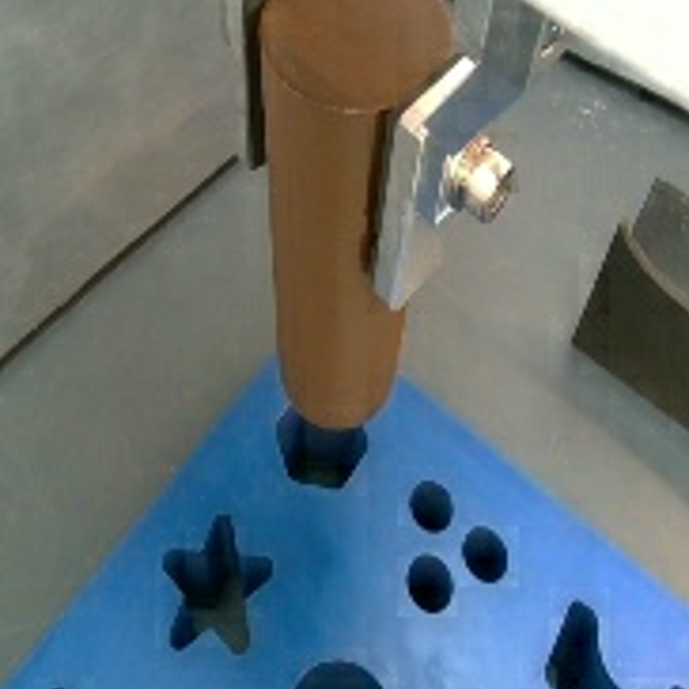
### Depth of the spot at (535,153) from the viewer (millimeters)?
It's about 471 mm away.

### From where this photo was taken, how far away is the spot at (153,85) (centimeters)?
40.0 cm or so.

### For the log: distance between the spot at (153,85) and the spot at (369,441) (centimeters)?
The distance is about 25.4 cm.

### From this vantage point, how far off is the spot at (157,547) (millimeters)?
Estimated at 247 mm.

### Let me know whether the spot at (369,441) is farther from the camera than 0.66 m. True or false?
false

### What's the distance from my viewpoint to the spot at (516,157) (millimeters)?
Roughly 469 mm.

